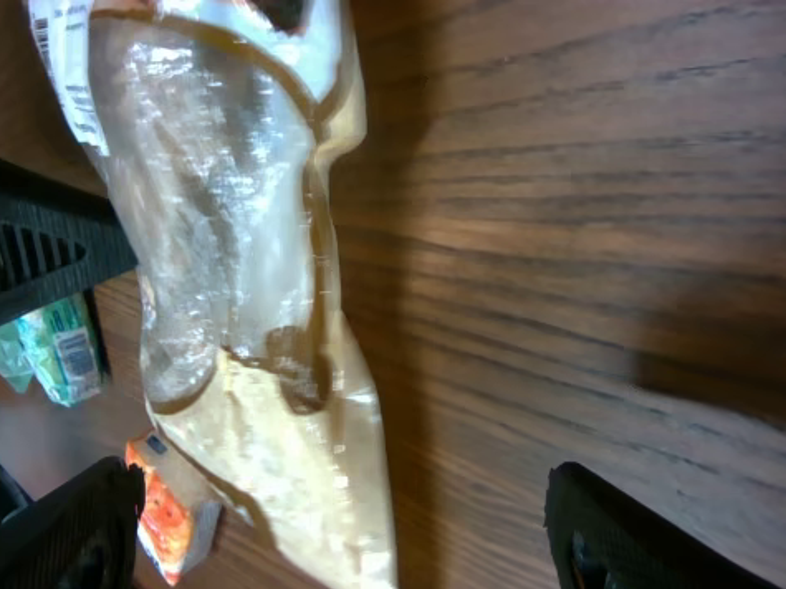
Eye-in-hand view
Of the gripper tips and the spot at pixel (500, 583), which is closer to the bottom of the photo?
The spot at pixel (500, 583)
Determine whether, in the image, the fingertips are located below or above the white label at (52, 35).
Below
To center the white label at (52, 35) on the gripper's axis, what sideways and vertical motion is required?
Left 3.0 inches, then up 3.0 inches
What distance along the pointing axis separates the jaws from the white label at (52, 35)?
2.9 inches
